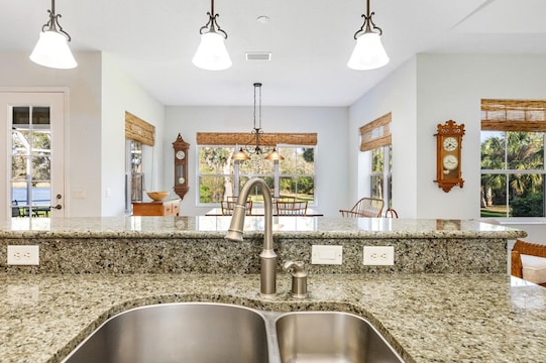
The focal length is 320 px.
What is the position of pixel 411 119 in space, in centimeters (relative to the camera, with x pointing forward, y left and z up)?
(354, -151, 68)

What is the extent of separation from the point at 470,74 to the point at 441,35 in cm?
77

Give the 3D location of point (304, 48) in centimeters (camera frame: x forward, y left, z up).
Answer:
(326, -32, 135)

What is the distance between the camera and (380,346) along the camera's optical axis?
2.65 feet

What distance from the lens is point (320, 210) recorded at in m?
6.02

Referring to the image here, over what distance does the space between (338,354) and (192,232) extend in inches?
24.1

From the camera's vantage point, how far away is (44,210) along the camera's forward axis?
3.40 meters

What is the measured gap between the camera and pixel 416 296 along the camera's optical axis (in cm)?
96

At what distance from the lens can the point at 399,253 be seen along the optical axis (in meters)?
1.17

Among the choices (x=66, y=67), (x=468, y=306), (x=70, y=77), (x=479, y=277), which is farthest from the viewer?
(x=70, y=77)

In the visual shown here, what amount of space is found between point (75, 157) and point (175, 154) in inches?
97.2

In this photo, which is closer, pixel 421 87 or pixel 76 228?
pixel 76 228

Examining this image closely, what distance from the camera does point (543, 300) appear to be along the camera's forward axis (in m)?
0.94

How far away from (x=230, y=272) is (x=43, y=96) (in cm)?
344

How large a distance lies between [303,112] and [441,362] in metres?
5.58

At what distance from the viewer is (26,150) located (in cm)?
338

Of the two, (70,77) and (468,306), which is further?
(70,77)

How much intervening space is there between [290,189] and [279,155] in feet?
4.30

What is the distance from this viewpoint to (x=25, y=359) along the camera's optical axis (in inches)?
24.0

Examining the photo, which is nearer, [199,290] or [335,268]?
[199,290]

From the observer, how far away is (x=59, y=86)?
3353 mm

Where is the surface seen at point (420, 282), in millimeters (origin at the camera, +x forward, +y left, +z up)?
(1080, -491, -338)

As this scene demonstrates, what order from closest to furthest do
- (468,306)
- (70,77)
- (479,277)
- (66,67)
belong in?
(468,306), (479,277), (66,67), (70,77)
